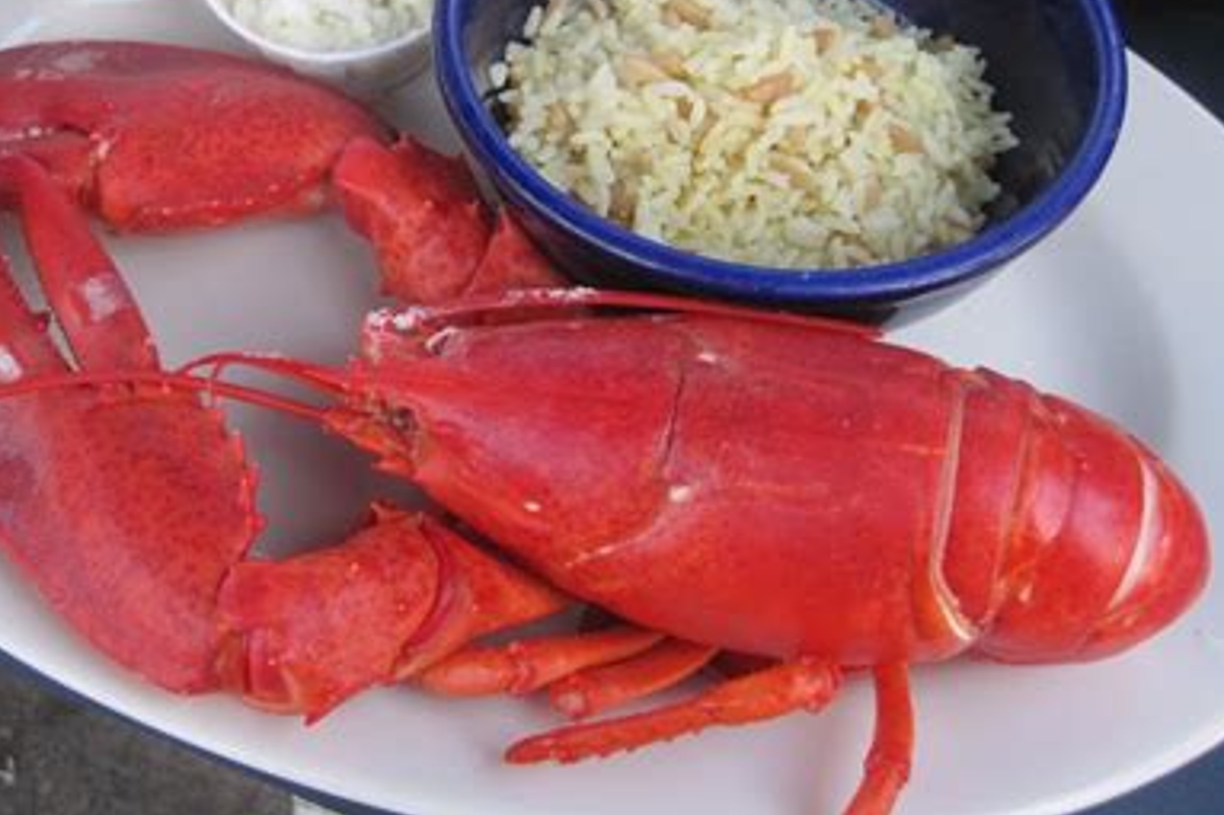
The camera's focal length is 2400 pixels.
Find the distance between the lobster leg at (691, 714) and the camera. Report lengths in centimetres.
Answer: Approximately 42.6 cm
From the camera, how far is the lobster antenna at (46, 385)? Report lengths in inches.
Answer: Approximately 17.3 in
